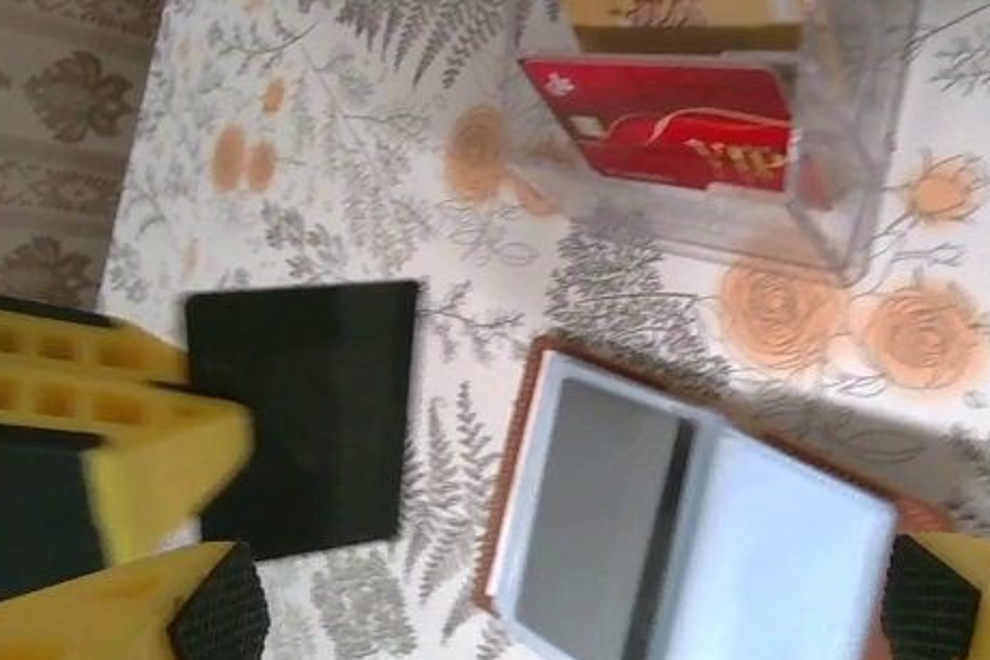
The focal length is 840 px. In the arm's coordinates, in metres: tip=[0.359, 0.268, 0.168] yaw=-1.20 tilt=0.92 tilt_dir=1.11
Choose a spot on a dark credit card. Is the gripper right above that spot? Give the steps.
Dark credit card: at (599, 527)
Going straight down, the gripper lands at: (986, 483)
Gap right in the picture ≈ -0.113 m
Gap up in the picture ≈ -0.016 m
Picture right, in the arm's axes = (cos(yaw), sin(yaw)) = (cos(-1.20), sin(-1.20)) = (0.362, -0.932)
Picture up, in the arm's axes = (-sin(yaw), cos(yaw)) = (0.932, 0.362)
Move = gap right * picture right + gap up * picture up = -0.113 * (0.362, -0.932) + (-0.016) * (0.932, 0.362) = (-0.056, 0.100) m
Target = tip + move = (0.359, 0.268) + (-0.056, 0.100) = (0.303, 0.368) m
Distance to move = sqrt((-0.056)^2 + 0.100^2) = 0.115 m
Lined up (within 0.02 m)? 0.115 >= 0.02, so no
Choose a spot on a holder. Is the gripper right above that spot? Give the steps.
Holder: at (517, 452)
Going straight down, the gripper lands at: (986, 483)
Gap right in the picture ≈ -0.154 m
Gap up in the picture ≈ 0.007 m
Picture right, in the arm's axes = (cos(yaw), sin(yaw)) = (cos(-1.20), sin(-1.20)) = (0.362, -0.932)
Picture up, in the arm's axes = (-sin(yaw), cos(yaw)) = (0.932, 0.362)
Move = gap right * picture right + gap up * picture up = -0.154 * (0.362, -0.932) + 0.007 * (0.932, 0.362) = (-0.049, 0.146) m
Target = tip + move = (0.359, 0.268) + (-0.049, 0.146) = (0.310, 0.414) m
Distance to move = sqrt((-0.049)^2 + 0.146^2) = 0.154 m
Lined up (within 0.02 m)? 0.154 >= 0.02, so no
